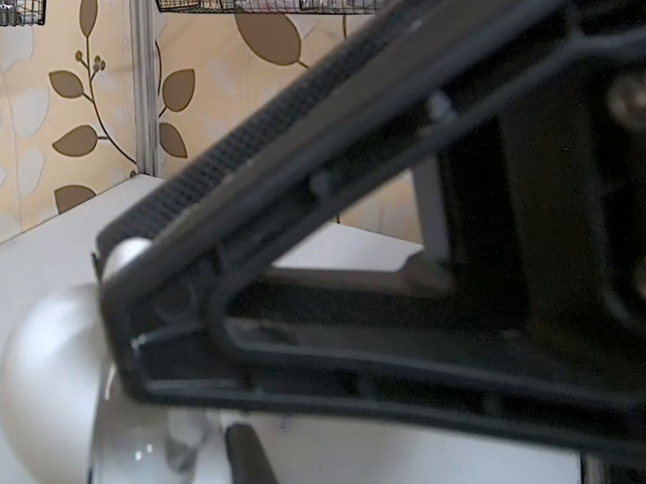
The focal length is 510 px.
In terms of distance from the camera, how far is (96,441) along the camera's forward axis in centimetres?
7.2

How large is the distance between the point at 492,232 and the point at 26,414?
3.07 inches

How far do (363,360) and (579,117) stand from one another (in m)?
0.04

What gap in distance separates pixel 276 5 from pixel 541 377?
723 millimetres

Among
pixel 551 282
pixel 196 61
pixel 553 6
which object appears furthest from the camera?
pixel 196 61

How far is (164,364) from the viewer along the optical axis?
6.6 cm

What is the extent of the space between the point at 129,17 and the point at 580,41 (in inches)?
38.32

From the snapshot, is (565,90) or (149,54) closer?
(565,90)

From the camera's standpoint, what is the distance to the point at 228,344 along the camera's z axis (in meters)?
0.07

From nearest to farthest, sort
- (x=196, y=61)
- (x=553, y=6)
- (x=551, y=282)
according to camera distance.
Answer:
(x=553, y=6) → (x=551, y=282) → (x=196, y=61)

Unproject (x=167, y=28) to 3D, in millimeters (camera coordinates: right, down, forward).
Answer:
(-290, -381, 900)

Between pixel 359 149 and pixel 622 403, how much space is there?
4.2cm

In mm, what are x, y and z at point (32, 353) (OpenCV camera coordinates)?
(-44, 17, 72)

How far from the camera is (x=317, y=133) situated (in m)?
0.06

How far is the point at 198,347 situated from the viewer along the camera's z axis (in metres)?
0.07

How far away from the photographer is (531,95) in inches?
3.06

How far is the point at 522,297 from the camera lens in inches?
3.73

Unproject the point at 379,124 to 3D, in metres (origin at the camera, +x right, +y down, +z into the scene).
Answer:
(0.006, -0.013, 0.065)

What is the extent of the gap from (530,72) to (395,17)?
2.7 centimetres

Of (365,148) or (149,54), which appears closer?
(365,148)

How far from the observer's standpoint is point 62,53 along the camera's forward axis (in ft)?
2.43

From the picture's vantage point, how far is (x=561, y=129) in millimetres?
76

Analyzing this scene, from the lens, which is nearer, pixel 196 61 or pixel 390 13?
pixel 390 13
